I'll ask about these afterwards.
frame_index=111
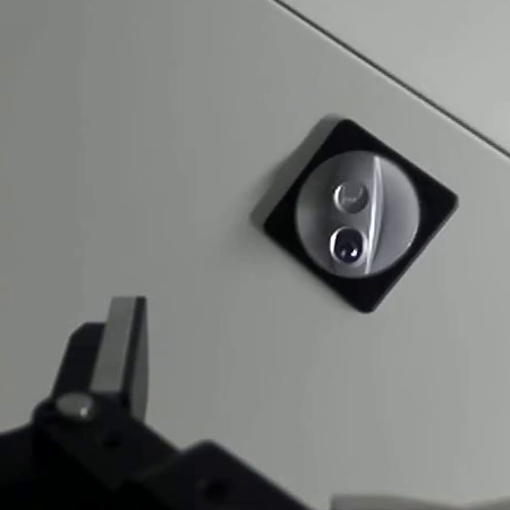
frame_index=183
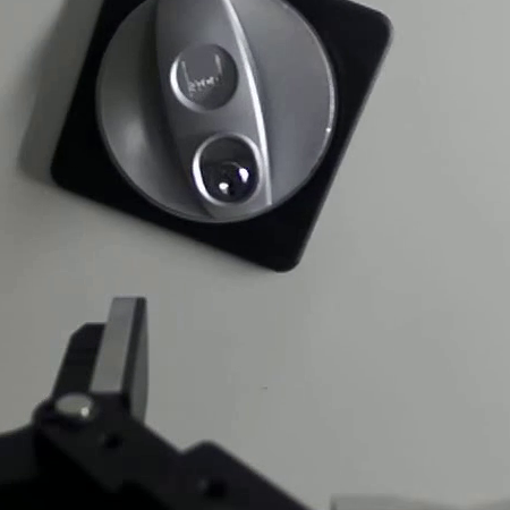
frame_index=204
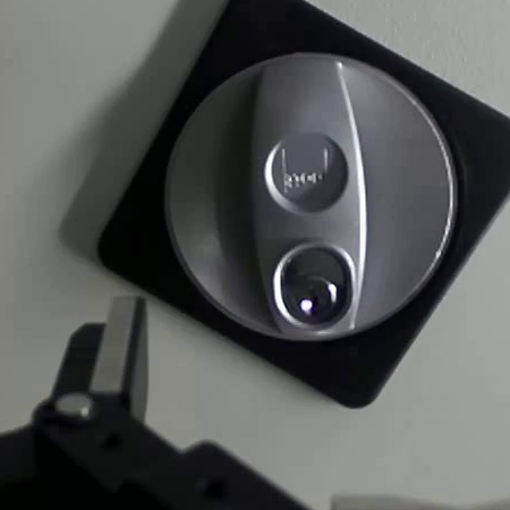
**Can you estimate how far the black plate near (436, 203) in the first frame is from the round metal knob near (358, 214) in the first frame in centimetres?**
4.7 centimetres

